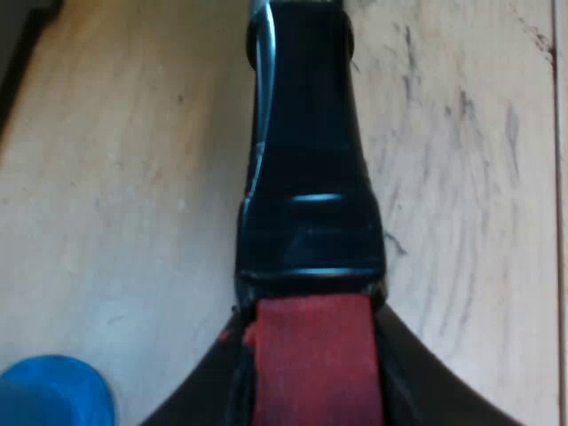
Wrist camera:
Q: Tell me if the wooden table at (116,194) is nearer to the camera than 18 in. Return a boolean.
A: true
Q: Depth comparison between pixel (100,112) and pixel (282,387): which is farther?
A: pixel (100,112)
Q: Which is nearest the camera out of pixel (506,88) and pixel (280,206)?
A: pixel (280,206)
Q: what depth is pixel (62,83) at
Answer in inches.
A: 10 in
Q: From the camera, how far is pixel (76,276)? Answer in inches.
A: 9 in
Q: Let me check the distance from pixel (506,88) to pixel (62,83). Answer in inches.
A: 8 in
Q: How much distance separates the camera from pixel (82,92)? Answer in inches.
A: 10 in
